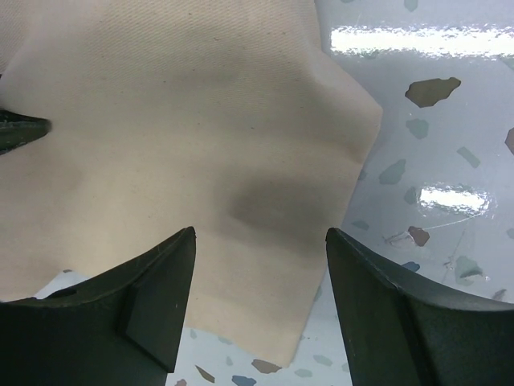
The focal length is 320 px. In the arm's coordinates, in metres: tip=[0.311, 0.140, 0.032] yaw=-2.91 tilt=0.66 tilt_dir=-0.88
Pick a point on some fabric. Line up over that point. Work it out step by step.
Fabric: pixel (204, 114)
Where the gripper would land: (273, 221)
Gap right in the picture ≈ -0.030 m
Gap up in the picture ≈ 0.054 m
Picture right, in the arm's axes = (cos(yaw), sin(yaw)) = (cos(-2.91), sin(-2.91)) = (-0.973, -0.230)
Picture up, in the arm's axes = (-sin(yaw), cos(yaw)) = (0.230, -0.973)
Move = gap right × picture right + gap up × picture up = -0.030 × (-0.973, -0.230) + 0.054 × (0.230, -0.973) = (0.042, -0.046) m
New position = tip + move = (0.311, 0.140) + (0.042, -0.046) = (0.353, 0.094) m
Length of the move = √(0.042² + (-0.046)²) = 0.062 m
Lined up already (within 0.02 m)? 0.062 ≥ 0.02, so no
